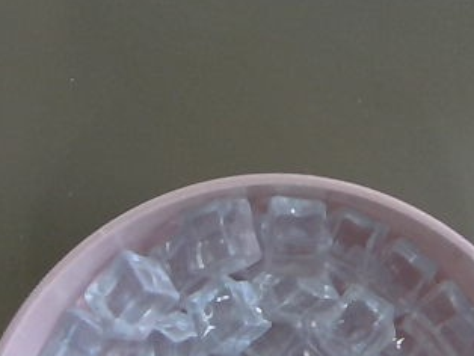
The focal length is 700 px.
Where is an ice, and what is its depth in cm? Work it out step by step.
Location: (132, 294)
Edge pixels: (104, 324), (161, 264)
Apparent span = √((161 − 104)² + (324 − 264)²) = 83 px
Actual span ≈ 3.0 cm
Depth = focal length × actual span ÷ apparent span = 700 × 3.0 ÷ 83 = 25.3 cm
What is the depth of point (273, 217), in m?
0.260
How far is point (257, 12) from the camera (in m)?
0.332
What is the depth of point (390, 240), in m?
0.262
